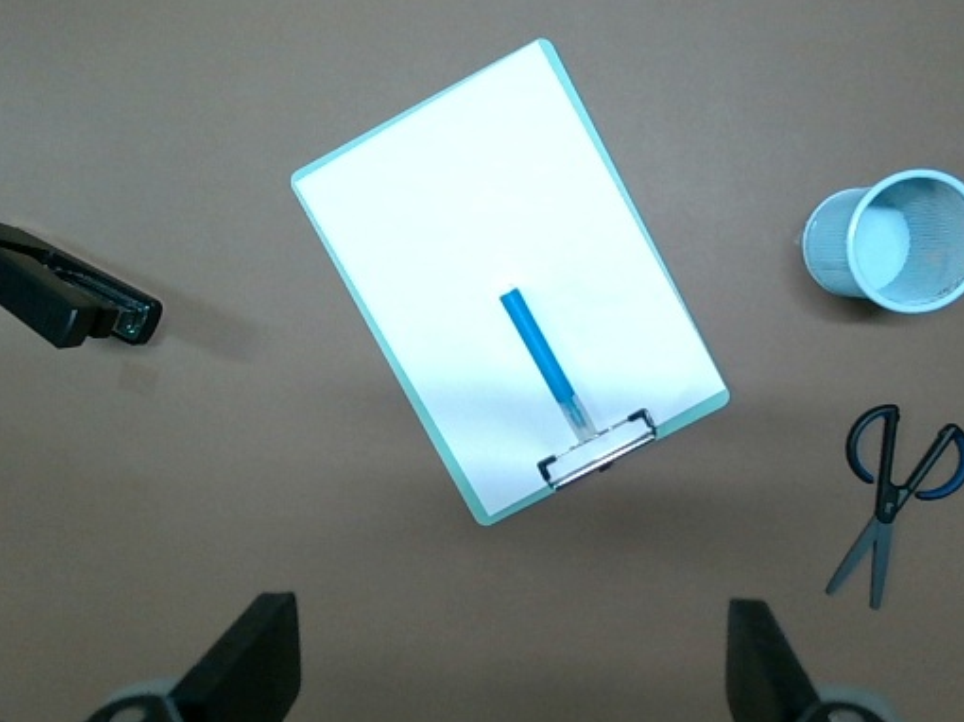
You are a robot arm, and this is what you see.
Determine whether the gripper is lined up with the blue marker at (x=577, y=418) to a tolerance of 20 millimetres. no
Identify whether the clipboard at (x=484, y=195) is left or right of the gripper in the image. left
Along the approach axis only, how far from the fingertips to the clipboard in millimetres? Digits only. 408
How far should I advance the hand so its fingertips are level with the blue marker in millimetres? Digits only. 399
